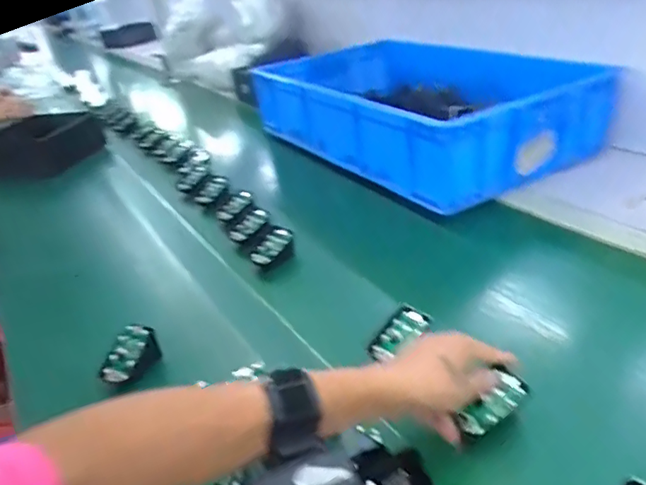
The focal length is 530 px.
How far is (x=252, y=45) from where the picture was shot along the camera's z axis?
1.872m

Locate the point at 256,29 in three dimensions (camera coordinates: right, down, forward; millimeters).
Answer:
(-227, -725, 1815)

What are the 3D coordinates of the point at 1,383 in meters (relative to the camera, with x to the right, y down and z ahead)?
(-0.917, 0.402, 1.520)

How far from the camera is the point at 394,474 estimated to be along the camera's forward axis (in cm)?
40.7

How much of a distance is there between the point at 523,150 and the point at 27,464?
2.566ft

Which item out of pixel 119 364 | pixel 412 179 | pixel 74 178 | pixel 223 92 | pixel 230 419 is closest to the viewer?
pixel 230 419

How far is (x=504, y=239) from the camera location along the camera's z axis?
3.014 ft

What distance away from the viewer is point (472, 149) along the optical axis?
31.74 inches

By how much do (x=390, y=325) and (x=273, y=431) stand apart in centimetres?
24.8

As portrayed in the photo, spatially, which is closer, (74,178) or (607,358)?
(607,358)

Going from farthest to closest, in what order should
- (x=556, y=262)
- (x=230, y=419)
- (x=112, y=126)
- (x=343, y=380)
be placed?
(x=112, y=126), (x=556, y=262), (x=343, y=380), (x=230, y=419)

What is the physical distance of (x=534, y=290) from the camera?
971 mm

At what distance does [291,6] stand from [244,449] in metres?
1.786

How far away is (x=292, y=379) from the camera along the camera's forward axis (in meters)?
0.366

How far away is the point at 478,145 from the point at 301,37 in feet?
4.813

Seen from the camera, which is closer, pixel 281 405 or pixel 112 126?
pixel 281 405

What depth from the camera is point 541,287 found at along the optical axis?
0.968m

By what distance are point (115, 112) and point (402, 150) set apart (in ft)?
3.263

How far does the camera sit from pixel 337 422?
381mm

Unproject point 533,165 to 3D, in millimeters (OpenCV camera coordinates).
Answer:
(341, -124, 862)

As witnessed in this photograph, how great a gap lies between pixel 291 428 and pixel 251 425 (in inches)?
1.33

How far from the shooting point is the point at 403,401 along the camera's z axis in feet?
1.304

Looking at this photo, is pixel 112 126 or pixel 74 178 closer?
pixel 74 178
